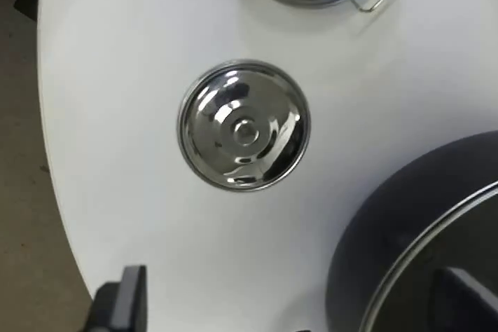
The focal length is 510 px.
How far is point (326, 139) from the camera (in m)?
0.374
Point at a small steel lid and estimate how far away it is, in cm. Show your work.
Pixel: (242, 112)
Edge pixels: (178, 125), (309, 125)
Apparent span = 309 - 178 = 131 px
Real span ≈ 9.4 cm
Distance = focal length · real span / apparent span = 510 · 9.4 / 131 = 36.6 cm
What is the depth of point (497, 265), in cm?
36.9
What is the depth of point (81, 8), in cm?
34.7
